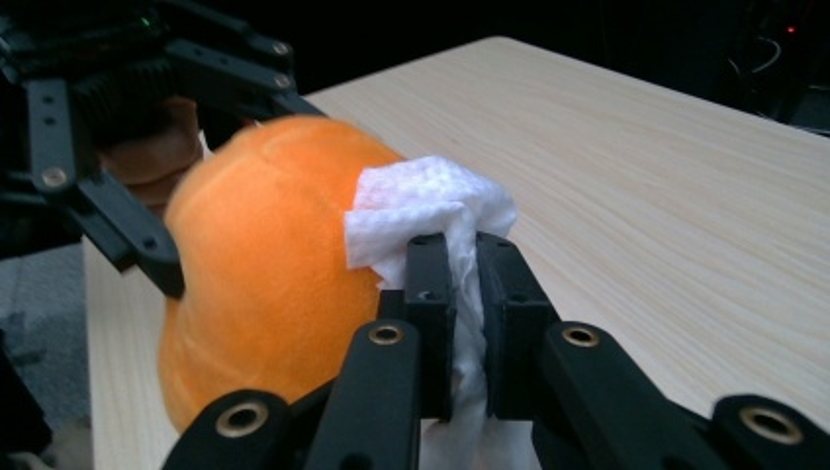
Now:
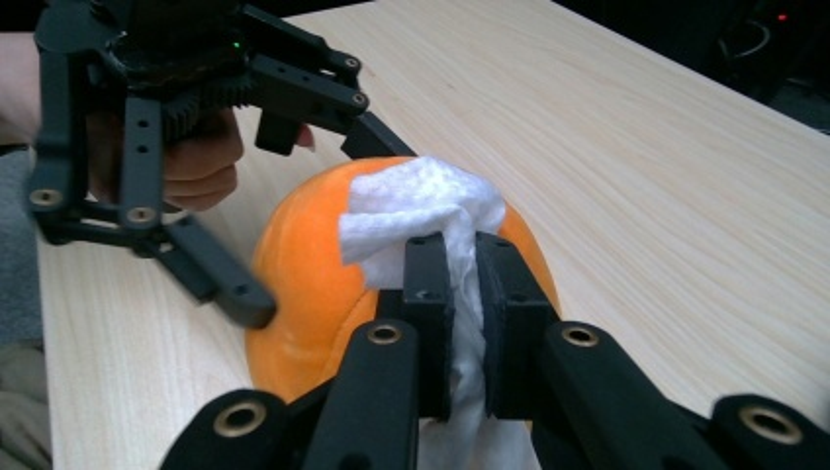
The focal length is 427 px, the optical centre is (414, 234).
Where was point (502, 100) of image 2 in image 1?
[503, 148]
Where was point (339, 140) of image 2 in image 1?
hidden
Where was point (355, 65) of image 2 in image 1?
moved
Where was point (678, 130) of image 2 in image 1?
[681, 155]
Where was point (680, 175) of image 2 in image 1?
[687, 198]
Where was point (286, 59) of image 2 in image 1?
moved
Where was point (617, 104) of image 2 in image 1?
[617, 138]
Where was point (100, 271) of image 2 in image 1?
[141, 345]
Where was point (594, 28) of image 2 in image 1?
[588, 69]
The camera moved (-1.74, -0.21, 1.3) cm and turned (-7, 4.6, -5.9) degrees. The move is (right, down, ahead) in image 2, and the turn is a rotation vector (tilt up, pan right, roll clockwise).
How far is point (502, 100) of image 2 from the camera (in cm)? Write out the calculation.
In image 1: (503, 148)
Lens distortion: small
With the camera's turn undone = (503, 148) rotated by (7, -4.6, 5.9) degrees = (481, 102)
Disparity in x = 481 - 502 = -21 px
Pixels from centre = 481 - 414 = 67 px
Depth = (focal length · move right - pixels from centre · move ahead) / disparity = (427 · (-1.74) - 67 · 1.3) / (-21) = (-742.98 - 87.1) / (-21) = -830.08 / (-21) = 39.5 cm
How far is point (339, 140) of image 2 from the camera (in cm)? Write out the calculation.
In image 1: hidden, so can't triangulate
Estimated depth ≈ 35.2 cm
